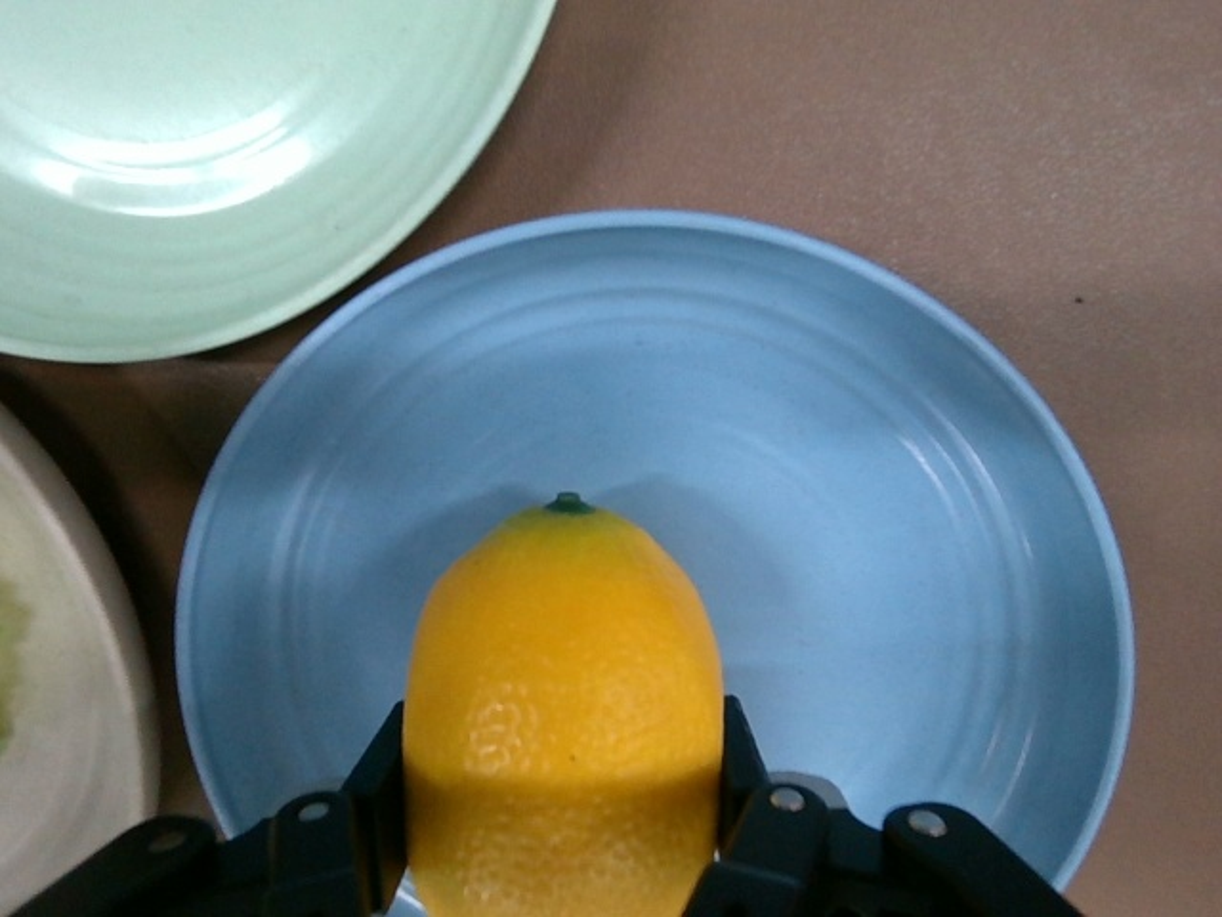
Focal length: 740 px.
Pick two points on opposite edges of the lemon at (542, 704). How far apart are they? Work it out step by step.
Actual size ≈ 5.2 cm
Opposite edges: (405, 704), (720, 704)
Size in the image = 720 − 405 = 315 px
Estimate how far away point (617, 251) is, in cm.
13.7
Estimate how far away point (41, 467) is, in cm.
15.5
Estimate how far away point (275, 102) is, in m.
0.146
